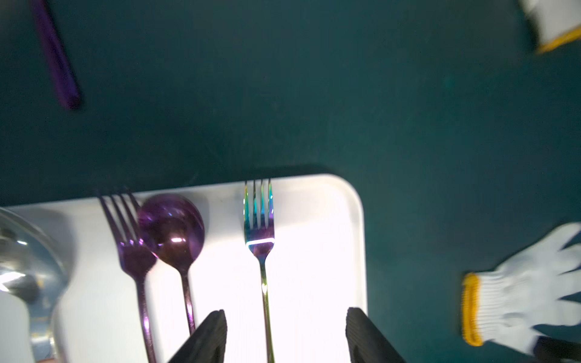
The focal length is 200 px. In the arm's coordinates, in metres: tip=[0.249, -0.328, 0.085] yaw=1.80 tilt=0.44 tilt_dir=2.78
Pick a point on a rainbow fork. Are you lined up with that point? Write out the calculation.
Rainbow fork: pixel (259, 226)
Where the gripper would land: (266, 244)
Offset right in the image ≈ -0.005 m
Offset up in the image ≈ 0.014 m
Image right, in the arm's axes = (cos(yaw), sin(yaw)) = (cos(1.80), sin(1.80)) = (-0.227, 0.974)
Image up, in the arm's axes = (-sin(yaw), cos(yaw)) = (-0.974, -0.227)
Move = offset right × image right + offset up × image up = -0.005 × (-0.227, 0.974) + 0.014 × (-0.974, -0.227) = (-0.013, -0.008) m
Goal = tip + move = (0.249, -0.328) + (-0.013, -0.008) = (0.236, -0.336) m
Distance to move = √((-0.013)² + (-0.008)²) = 0.015 m
Lined up (within 0.02 m)? 0.015 < 0.02, so yes
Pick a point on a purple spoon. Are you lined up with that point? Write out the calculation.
Purple spoon: pixel (173, 229)
Where the gripper would land: (266, 244)
Offset right in the image ≈ -0.063 m
Offset up in the image ≈ 0.020 m
Image right, in the arm's axes = (cos(yaw), sin(yaw)) = (cos(1.80), sin(1.80)) = (-0.227, 0.974)
Image up, in the arm's axes = (-sin(yaw), cos(yaw)) = (-0.974, -0.227)
Move = offset right × image right + offset up × image up = -0.063 × (-0.227, 0.974) + 0.020 × (-0.974, -0.227) = (-0.005, -0.066) m
Goal = tip + move = (0.249, -0.328) + (-0.005, -0.066) = (0.244, -0.394) m
Distance to move = √((-0.005)² + (-0.066)²) = 0.066 m
Lined up (within 0.02 m)? 0.066 ≥ 0.02, so no
